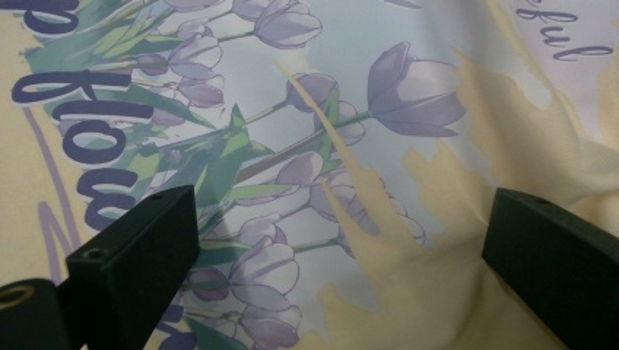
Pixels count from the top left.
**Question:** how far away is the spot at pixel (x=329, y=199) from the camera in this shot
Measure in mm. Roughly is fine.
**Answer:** 101 millimetres

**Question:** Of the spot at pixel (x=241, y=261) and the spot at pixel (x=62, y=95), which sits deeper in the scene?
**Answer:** the spot at pixel (x=62, y=95)

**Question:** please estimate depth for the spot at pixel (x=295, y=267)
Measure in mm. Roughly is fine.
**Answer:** 93 millimetres

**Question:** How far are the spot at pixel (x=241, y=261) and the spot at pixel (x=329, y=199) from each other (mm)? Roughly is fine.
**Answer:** 38 millimetres

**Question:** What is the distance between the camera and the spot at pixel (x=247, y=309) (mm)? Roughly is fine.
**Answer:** 110 millimetres

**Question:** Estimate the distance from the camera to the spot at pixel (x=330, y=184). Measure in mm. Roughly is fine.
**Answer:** 103 millimetres

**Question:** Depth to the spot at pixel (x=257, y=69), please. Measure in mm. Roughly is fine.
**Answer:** 117 millimetres

